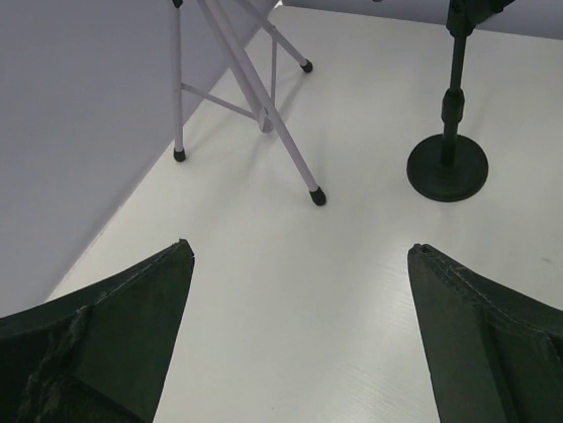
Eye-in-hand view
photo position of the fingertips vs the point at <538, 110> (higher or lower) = lower
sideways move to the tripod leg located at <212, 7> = 11.0 cm left
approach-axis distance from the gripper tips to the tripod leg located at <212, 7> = 36.6 cm
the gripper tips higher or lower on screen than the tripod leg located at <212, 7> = lower
